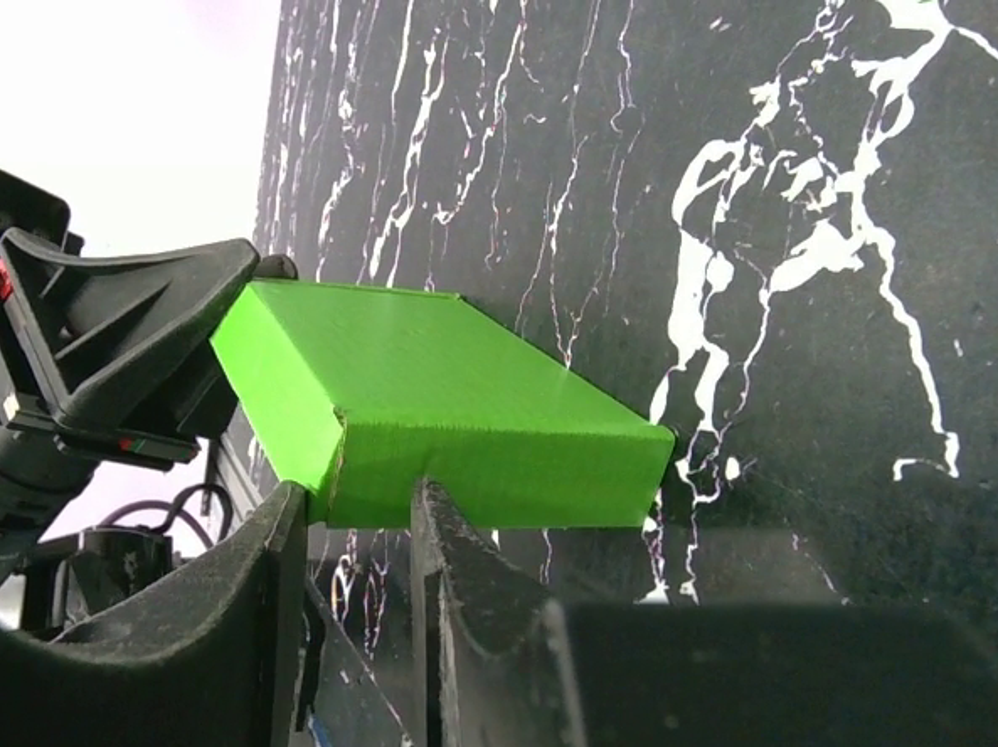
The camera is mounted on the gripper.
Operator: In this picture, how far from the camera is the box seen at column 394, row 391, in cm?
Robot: 16.5
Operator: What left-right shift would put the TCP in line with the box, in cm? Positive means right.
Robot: 0.7
